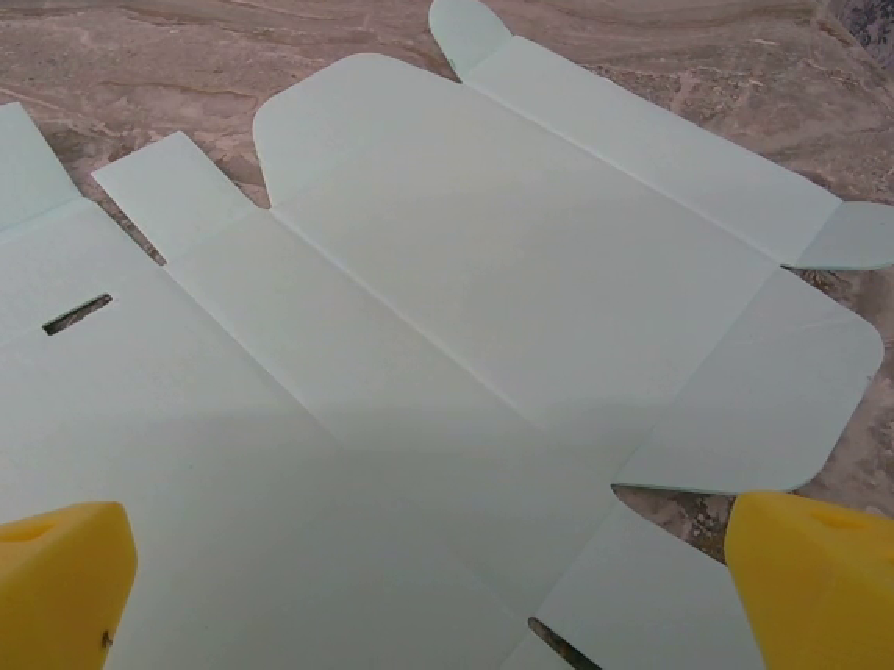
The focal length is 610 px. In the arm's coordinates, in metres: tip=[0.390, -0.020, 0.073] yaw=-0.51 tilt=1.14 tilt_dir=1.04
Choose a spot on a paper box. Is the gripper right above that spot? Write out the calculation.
Paper box: at (438, 313)
Going straight down, the gripper lands at: (422, 615)
Gap right in the picture ~ 0.005 m
Gap up in the picture ~ 0.085 m
Picture right, in the arm's axes = (cos(yaw), sin(yaw)) = (cos(-0.51), sin(-0.51)) = (0.873, -0.488)
Picture up, in the arm's axes = (-sin(yaw), cos(yaw)) = (0.488, 0.873)
Move = gap right * picture right + gap up * picture up = 0.005 * (0.873, -0.488) + 0.085 * (0.488, 0.873) = (0.046, 0.072) m
Goal = tip + move = (0.390, -0.020) + (0.046, 0.072) = (0.436, 0.052) m
Length of the move = sqrt(0.046**2 + 0.072**2) = 0.085 m
Lined up (within 0.02 m)? 0.085 >= 0.02, so no
